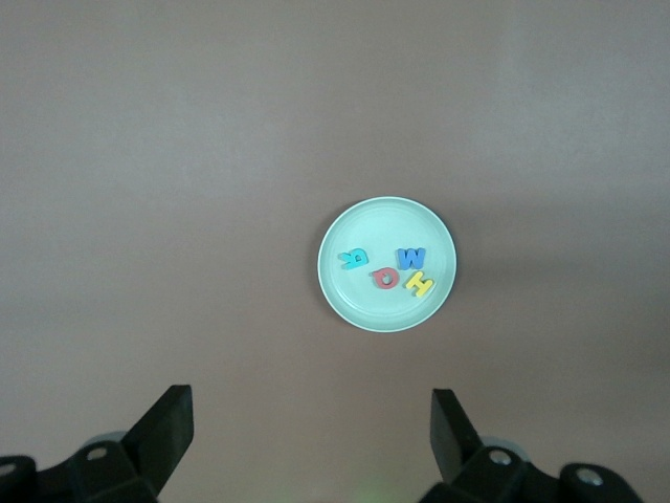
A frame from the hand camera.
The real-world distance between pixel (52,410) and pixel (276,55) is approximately 646 mm.
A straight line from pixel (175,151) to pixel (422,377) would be 505 mm long.
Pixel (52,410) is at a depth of 642 mm.
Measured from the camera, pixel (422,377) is 644 mm away.
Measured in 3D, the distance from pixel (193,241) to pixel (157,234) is 53 mm.
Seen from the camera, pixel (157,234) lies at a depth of 594 mm.
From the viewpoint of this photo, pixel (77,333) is 620 mm away.
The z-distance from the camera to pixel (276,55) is 552 mm.
